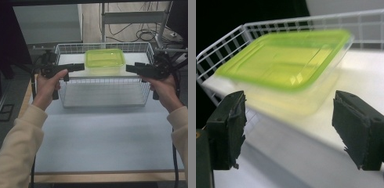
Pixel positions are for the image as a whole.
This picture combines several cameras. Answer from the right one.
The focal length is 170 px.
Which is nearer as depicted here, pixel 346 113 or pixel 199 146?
pixel 199 146

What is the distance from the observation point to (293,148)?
381 millimetres

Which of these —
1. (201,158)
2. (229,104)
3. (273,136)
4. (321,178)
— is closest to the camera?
(201,158)

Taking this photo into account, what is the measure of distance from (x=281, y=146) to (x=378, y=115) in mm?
343

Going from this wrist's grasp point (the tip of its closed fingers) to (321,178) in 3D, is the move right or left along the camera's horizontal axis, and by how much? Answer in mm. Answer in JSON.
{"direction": "right", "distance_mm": 59}

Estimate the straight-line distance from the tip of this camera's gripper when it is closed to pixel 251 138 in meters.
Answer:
0.358

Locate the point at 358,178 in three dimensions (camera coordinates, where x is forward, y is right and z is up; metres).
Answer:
(0.302, 0.116, -0.144)

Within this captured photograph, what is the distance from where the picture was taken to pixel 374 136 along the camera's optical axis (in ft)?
0.242

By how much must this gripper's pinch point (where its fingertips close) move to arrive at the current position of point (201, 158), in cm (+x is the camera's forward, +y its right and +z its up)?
(-5.9, -2.8, -1.5)

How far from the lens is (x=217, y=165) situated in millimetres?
72

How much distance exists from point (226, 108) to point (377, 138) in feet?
0.223

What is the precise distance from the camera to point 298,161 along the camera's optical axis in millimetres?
357

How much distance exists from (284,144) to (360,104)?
33.2 cm

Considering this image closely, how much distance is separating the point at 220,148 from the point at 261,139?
1.209 ft

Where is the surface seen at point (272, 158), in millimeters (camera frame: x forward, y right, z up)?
(382, -40, -146)

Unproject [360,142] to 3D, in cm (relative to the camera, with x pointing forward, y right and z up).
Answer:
(7.9, 3.1, -2.2)

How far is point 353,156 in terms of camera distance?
0.085 m

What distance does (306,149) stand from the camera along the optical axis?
1.212ft

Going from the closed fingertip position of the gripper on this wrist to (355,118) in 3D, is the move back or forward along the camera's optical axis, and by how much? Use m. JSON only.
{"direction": "back", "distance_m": 0.030}

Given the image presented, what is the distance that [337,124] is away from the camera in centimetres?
9.9

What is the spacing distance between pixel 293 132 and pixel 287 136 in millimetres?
19

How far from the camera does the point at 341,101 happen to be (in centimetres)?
9.6

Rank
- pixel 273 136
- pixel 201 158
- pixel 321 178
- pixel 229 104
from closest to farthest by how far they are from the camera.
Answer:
pixel 201 158, pixel 229 104, pixel 321 178, pixel 273 136

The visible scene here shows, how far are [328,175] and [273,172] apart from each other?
0.382ft

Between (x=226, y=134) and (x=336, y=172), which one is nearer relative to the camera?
(x=226, y=134)

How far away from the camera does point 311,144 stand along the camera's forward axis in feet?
1.228

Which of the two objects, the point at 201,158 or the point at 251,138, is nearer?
the point at 201,158
